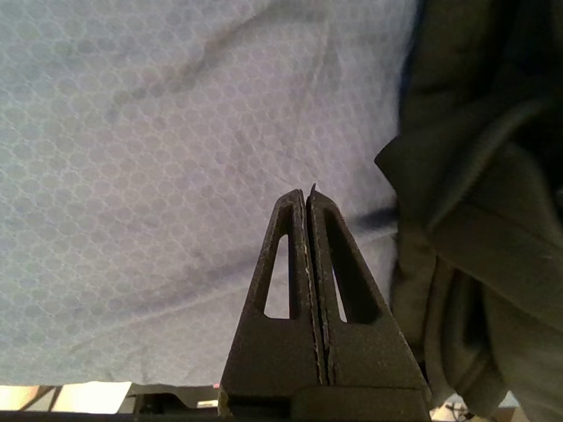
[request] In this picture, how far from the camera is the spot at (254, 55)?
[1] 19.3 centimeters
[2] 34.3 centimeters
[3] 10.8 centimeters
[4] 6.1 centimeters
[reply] 1
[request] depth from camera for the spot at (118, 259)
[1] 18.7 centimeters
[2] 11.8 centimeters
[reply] 1
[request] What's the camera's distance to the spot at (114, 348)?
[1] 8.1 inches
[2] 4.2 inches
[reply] 1
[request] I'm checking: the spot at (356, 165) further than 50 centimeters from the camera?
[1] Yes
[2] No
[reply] 2
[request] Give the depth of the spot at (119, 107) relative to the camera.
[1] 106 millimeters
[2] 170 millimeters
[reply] 2
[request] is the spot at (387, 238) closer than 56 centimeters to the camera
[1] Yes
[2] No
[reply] 1
